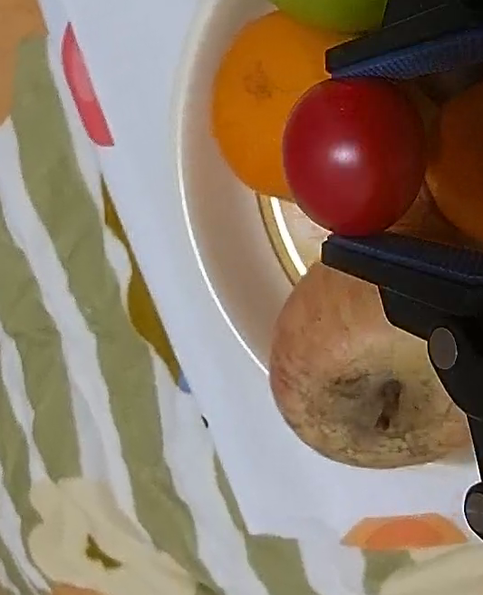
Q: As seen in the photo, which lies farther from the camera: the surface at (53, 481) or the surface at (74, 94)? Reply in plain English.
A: The surface at (53, 481) is further.
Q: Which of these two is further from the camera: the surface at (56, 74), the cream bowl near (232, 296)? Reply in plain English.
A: The surface at (56, 74) is the more distant one.
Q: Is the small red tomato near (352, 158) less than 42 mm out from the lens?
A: no
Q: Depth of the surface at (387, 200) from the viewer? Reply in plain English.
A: The camera is 106 mm from the surface at (387, 200).
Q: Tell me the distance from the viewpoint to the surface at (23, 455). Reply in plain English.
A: The surface at (23, 455) sits about 695 mm away.
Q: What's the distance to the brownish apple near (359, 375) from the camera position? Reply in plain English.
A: It's about 138 mm away.
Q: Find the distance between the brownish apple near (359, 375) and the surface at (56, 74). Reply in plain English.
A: It's about 447 mm.
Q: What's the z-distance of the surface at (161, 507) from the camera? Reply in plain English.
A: It's roughly 608 mm from the lens.
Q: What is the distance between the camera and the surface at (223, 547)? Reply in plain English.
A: Around 593 mm.
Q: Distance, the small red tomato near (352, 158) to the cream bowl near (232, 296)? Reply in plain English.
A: Just about 101 mm.
